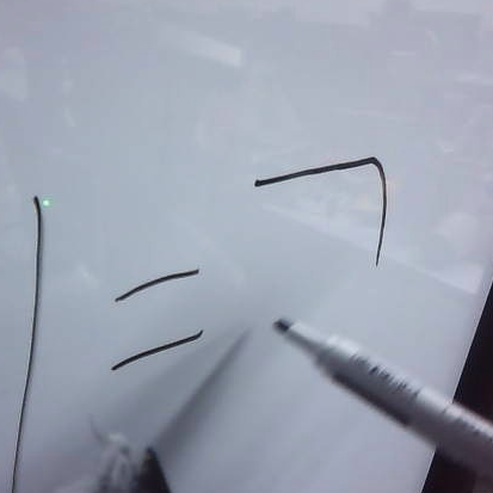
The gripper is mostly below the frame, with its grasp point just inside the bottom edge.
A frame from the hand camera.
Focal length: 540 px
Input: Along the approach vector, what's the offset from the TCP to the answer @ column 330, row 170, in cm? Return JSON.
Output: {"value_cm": 13.8}
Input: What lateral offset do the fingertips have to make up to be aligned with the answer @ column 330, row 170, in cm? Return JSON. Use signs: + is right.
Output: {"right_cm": 6.4}
